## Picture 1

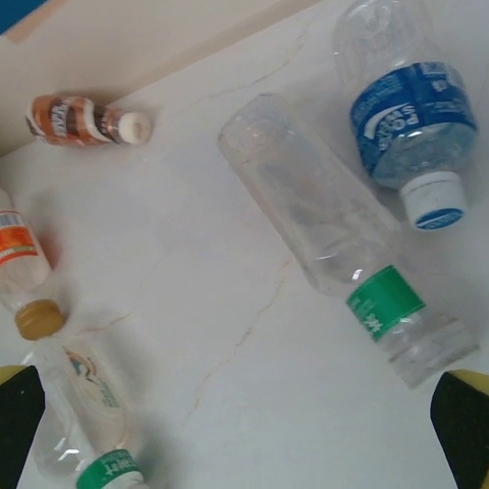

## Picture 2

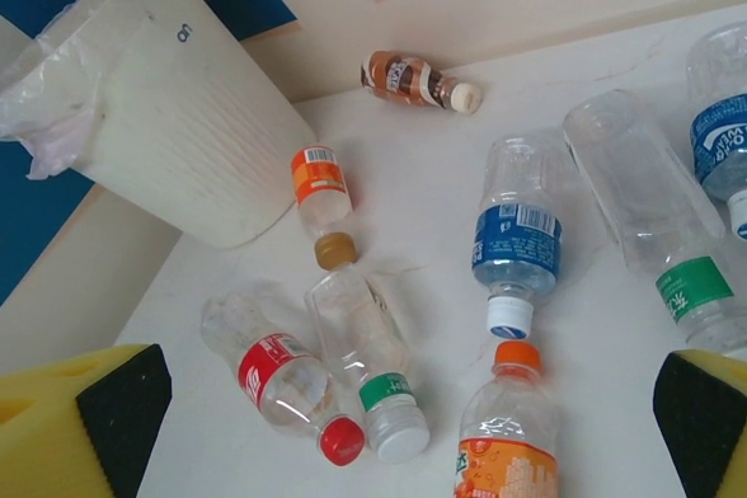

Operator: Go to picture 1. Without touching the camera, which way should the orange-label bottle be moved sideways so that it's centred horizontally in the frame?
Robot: right
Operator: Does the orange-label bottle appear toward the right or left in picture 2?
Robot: right
